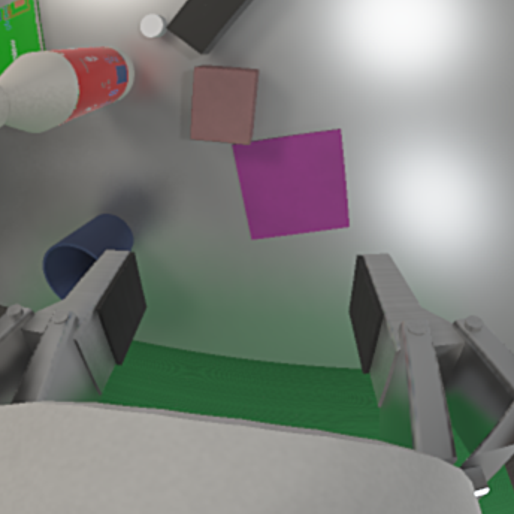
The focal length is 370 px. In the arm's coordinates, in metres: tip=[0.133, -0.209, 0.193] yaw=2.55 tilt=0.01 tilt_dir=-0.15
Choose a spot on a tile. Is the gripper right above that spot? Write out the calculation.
Tile: at (293, 184)
Going straight down, the gripper lands at: (269, 120)
Error right in the picture ≈ 0.025 m
Error up in the picture ≈ -0.066 m
Picture right, in the arm's axes = (cos(yaw), sin(yaw)) = (cos(2.55), sin(2.55)) = (-0.830, 0.558)
Picture up, in the arm's axes = (-sin(yaw), cos(yaw)) = (-0.558, -0.830)
Move = error right × picture right + error up × picture up = 0.025 × (-0.830, 0.558) + (-0.066) × (-0.558, -0.830) = (0.016, 0.069) m
New position = tip + move = (0.133, -0.209) + (0.016, 0.069) = (0.149, -0.140) m
Distance to move = √(0.016² + 0.069²) = 0.071 m
Lined up (within 0.02 m)? 0.071 ≥ 0.02, so no
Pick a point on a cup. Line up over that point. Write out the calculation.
Cup: at (76, 262)
Going straight down, the gripper lands at: (269, 120)
Error right in the picture ≈ -0.221 m
Error up in the picture ≈ -0.146 m
Picture right, in the arm's axes = (cos(yaw), sin(yaw)) = (cos(2.55), sin(2.55)) = (-0.830, 0.558)
Picture up, in the arm's axes = (-sin(yaw), cos(yaw)) = (-0.558, -0.830)
Move = error right × picture right + error up × picture up = -0.221 × (-0.830, 0.558) + (-0.146) × (-0.558, -0.830) = (0.265, -0.002) m
New position = tip + move = (0.133, -0.209) + (0.265, -0.002) = (0.398, -0.211) m
Distance to move = √(0.265² + (-0.002)²) = 0.265 m
Lined up before the move (within 0.02 m)? 0.265 ≥ 0.02, so no
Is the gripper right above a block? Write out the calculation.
Block: at (223, 103)
Going straight down, the gripper lands at: (269, 120)
Error right in the picture ≈ -0.039 m
Error up in the picture ≈ 0.023 m
Picture right, in the arm's axes = (cos(yaw), sin(yaw)) = (cos(2.55), sin(2.55)) = (-0.830, 0.558)
Picture up, in the arm's axes = (-sin(yaw), cos(yaw)) = (-0.558, -0.830)
Move = error right × picture right + error up × picture up = -0.039 × (-0.830, 0.558) + 0.023 × (-0.558, -0.830) = (0.020, -0.041) m
New position = tip + move = (0.133, -0.209) + (0.020, -0.041) = (0.153, -0.250) m
Distance to move = √(0.020² + (-0.041)²) = 0.046 m
Lined up (within 0.02 m)? 0.046 ≥ 0.02, so no
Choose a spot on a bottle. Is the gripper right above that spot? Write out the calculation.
Bottle: at (50, 88)
Going straight down, the gripper lands at: (269, 120)
Error right in the picture ≈ -0.140 m
Error up in the picture ≈ 0.056 m
Picture right, in the arm's axes = (cos(yaw), sin(yaw)) = (cos(2.55), sin(2.55)) = (-0.830, 0.558)
Picture up, in the arm's axes = (-sin(yaw), cos(yaw)) = (-0.558, -0.830)
Move = error right × picture right + error up × picture up = -0.140 × (-0.830, 0.558) + 0.056 × (-0.558, -0.830) = (0.085, -0.125) m
New position = tip + move = (0.133, -0.209) + (0.085, -0.125) = (0.218, -0.334) m
Distance to move = √(0.085² + (-0.125)²) = 0.151 m
Lined up (within 0.02 m)? 0.151 ≥ 0.02, so no
